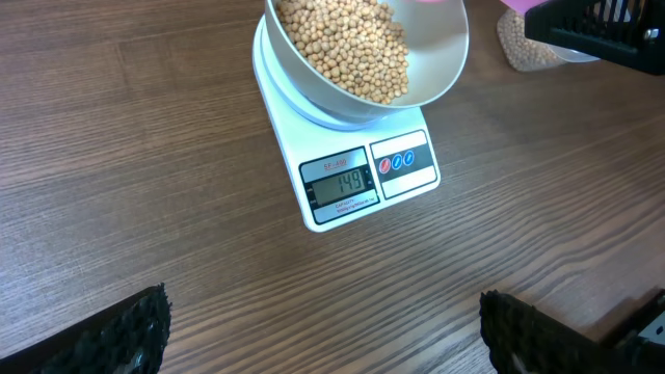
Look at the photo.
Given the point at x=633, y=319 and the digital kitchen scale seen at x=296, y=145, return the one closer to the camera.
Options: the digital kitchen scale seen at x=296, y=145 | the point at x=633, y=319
the digital kitchen scale seen at x=296, y=145

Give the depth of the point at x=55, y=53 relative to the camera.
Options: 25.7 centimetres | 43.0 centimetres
25.7 centimetres

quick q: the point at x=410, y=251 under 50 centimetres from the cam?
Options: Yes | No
Yes

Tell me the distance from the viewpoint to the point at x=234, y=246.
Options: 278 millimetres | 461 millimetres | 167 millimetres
278 millimetres

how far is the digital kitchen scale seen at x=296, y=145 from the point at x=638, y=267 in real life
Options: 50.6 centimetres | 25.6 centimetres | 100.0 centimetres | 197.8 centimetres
50.6 centimetres

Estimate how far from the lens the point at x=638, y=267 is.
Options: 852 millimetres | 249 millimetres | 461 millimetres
461 millimetres

